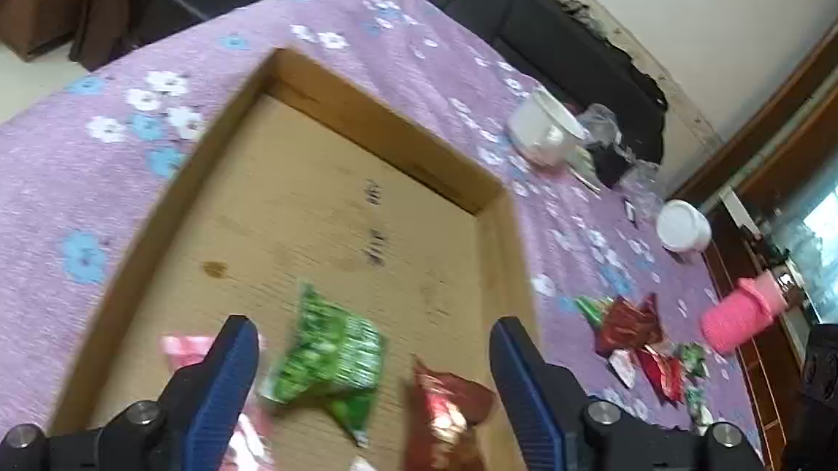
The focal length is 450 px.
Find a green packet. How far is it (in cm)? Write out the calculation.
Pixel: (326, 357)
Edge pixels: (290, 346), (379, 383)
Span in pixels = √((379 - 290)² + (383 - 346)²) = 96 px
Physical span ≈ 3.7 cm
Depth = focal length × physical span / span in pixels = 450 × 3.7 / 96 = 17.3 cm
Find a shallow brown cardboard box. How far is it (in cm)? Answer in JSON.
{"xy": [145, 252], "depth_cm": 15.5}
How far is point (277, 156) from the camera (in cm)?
26.3
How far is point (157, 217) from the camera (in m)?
0.161
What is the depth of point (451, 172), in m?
0.332
